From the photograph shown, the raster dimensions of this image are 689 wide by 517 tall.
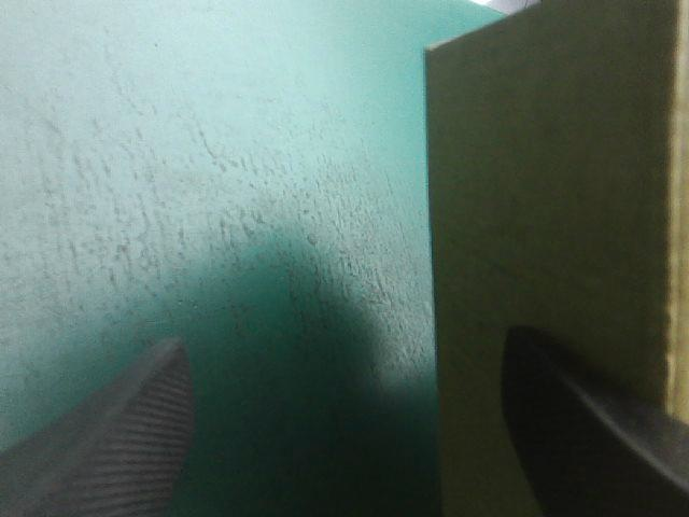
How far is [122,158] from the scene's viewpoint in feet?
1.096

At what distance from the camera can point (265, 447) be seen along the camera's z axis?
1.084ft

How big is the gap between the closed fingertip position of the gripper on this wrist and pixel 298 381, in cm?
25.6

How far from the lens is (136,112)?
0.353 m

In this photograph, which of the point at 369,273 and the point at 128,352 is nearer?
the point at 128,352

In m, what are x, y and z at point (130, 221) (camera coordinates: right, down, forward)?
(-0.127, -0.006, 0.323)

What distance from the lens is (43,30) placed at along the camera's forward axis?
1.081 feet

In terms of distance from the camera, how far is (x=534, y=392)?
0.102 m

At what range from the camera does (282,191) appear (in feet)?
1.368

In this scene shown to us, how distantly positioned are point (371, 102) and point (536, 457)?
1.540ft

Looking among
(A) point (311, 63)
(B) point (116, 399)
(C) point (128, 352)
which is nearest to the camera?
(B) point (116, 399)

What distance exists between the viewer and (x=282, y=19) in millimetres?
489

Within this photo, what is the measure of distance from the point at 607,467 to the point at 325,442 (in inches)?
12.11

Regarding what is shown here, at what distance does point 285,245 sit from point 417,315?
0.146m

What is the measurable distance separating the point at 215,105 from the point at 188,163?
0.061 m

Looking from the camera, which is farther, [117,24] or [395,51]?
[395,51]

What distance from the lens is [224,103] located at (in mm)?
408

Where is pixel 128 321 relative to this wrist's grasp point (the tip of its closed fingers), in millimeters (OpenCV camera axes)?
(-121, 19, 182)

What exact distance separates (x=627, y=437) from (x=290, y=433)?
11.75 inches

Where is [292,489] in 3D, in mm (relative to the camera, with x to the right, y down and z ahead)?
(-30, 160, 333)

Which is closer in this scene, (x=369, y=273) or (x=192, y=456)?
(x=192, y=456)

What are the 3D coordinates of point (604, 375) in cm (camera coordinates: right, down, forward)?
(4.6, 2.5, 9.5)

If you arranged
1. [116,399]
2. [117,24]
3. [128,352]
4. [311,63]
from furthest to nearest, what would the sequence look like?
1. [311,63]
2. [117,24]
3. [128,352]
4. [116,399]

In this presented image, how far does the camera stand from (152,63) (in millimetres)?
376

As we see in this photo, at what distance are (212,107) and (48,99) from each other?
113mm

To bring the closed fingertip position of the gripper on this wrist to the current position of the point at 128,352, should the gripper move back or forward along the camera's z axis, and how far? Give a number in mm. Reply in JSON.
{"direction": "forward", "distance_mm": 176}

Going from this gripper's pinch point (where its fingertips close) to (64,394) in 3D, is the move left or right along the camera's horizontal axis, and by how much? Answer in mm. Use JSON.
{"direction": "left", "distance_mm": 139}
